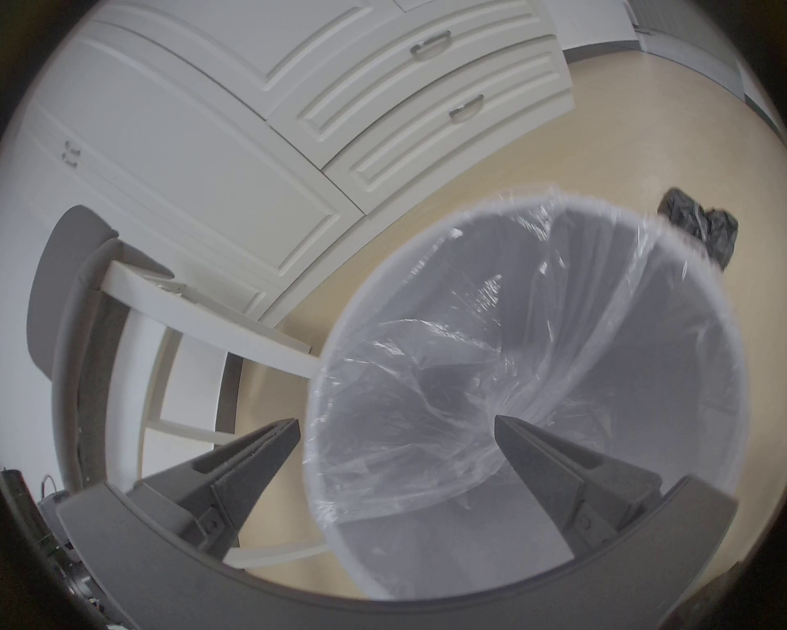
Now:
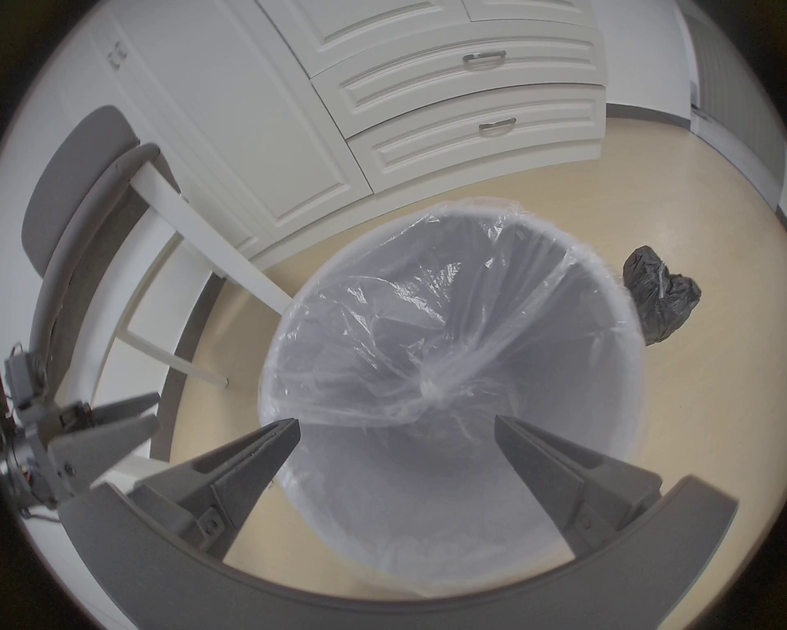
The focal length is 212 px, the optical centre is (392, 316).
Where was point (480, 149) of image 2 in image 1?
[458, 137]
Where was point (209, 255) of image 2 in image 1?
[211, 340]
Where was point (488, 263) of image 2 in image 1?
[543, 269]
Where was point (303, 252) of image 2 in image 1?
[313, 293]
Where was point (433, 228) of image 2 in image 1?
[458, 242]
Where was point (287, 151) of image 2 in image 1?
[266, 199]
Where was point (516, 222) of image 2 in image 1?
[565, 209]
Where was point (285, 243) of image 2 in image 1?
[293, 289]
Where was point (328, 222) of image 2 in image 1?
[329, 257]
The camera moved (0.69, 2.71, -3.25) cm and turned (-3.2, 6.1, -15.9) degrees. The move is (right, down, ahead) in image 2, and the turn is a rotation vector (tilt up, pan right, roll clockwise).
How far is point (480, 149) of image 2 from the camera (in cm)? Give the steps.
In image 1: (458, 137)
Lens distortion: too large to triangulate
Depth: about 47.8 cm
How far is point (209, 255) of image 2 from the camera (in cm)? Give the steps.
In image 1: (211, 340)
Lens distortion: too large to triangulate
Depth: about 16.6 cm
